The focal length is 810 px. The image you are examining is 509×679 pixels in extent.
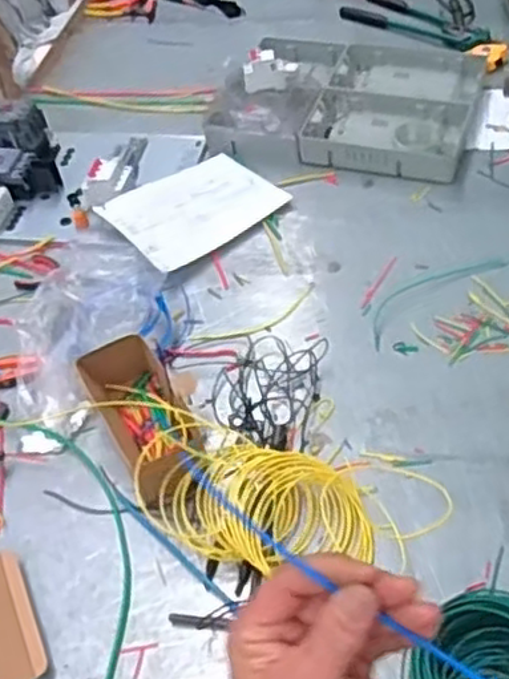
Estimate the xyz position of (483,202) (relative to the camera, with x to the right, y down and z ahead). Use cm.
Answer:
(40.3, -24.2, 140.1)

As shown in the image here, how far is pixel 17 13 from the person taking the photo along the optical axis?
2.163 metres

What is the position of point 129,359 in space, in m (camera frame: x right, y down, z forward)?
(-0.183, 0.030, 1.209)

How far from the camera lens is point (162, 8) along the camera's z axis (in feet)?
6.353

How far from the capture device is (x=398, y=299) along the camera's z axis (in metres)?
1.276

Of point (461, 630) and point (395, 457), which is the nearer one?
point (461, 630)

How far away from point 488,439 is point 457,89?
0.798 m

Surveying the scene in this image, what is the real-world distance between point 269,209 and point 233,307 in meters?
0.225

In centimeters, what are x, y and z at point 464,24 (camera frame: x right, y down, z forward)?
(45.9, -68.8, 173.8)

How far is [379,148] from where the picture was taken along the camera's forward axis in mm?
1456

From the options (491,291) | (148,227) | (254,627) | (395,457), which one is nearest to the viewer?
(254,627)

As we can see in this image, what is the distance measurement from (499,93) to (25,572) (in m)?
1.226

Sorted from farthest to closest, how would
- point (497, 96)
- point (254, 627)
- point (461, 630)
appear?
1. point (497, 96)
2. point (461, 630)
3. point (254, 627)

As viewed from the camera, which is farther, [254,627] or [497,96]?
[497,96]

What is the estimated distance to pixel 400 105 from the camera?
61.04 inches

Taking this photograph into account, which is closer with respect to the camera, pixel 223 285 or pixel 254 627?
pixel 254 627

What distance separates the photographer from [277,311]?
51.25 inches

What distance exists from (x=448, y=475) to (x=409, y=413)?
0.361 feet

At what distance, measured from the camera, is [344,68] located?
1.637 meters

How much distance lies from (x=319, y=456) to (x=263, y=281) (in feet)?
1.159

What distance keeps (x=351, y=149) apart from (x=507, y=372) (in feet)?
1.770

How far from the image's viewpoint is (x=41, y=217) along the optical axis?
149.9cm

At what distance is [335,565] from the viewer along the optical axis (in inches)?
15.41
